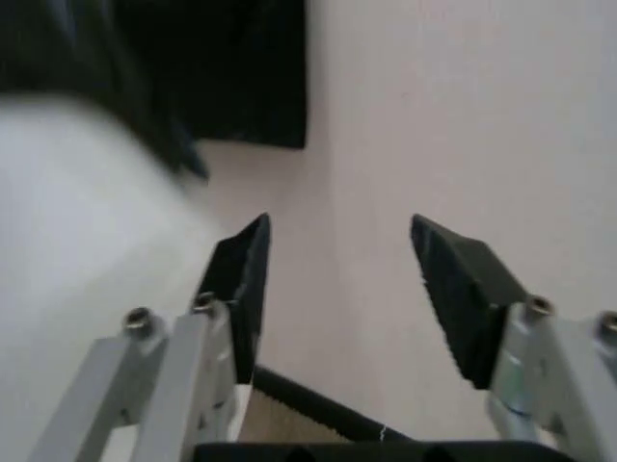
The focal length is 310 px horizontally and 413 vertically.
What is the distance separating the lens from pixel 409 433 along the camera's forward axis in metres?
0.463

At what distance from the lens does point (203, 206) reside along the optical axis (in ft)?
1.592

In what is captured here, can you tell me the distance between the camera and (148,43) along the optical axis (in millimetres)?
347

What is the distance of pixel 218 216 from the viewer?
1.565ft

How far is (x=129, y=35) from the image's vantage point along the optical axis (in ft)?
1.162

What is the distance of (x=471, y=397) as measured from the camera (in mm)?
380

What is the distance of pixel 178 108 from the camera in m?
0.364

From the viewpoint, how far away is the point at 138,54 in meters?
0.360
